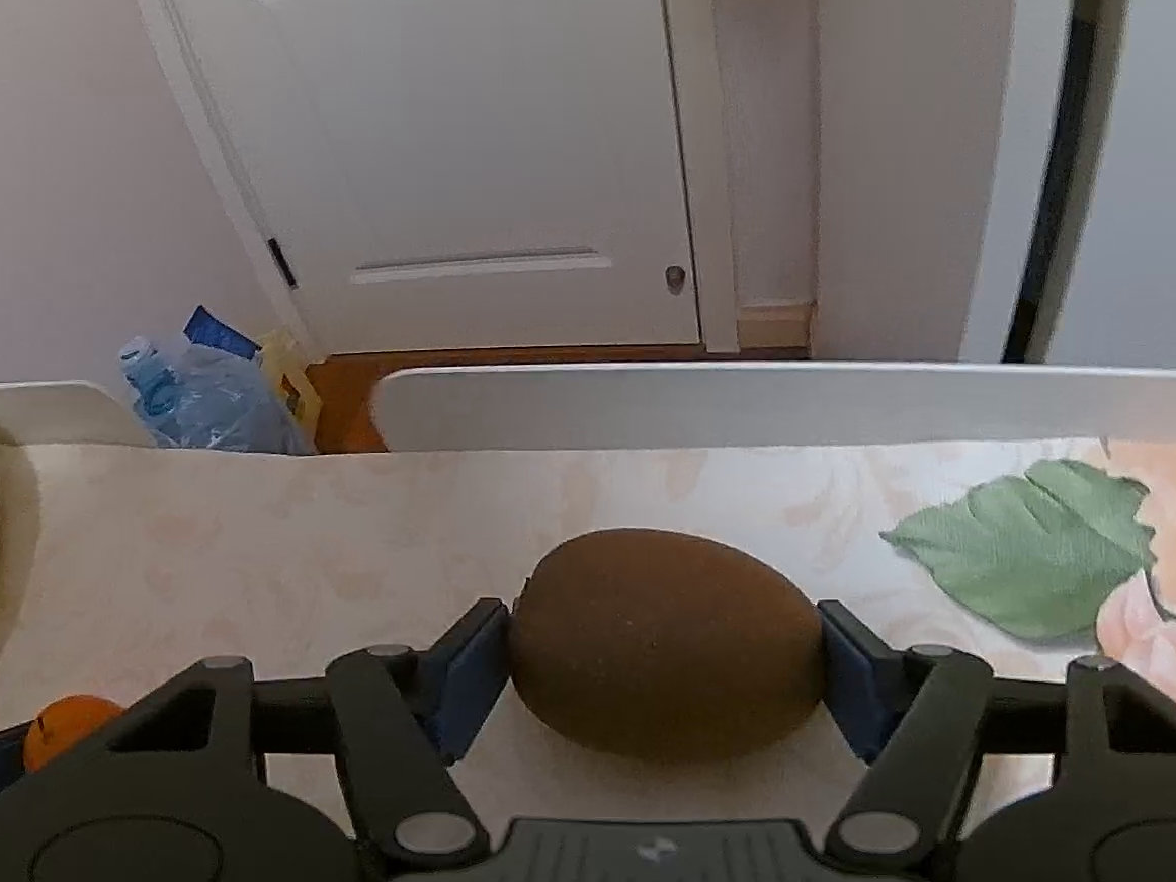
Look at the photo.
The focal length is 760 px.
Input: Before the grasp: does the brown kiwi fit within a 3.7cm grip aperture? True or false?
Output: false
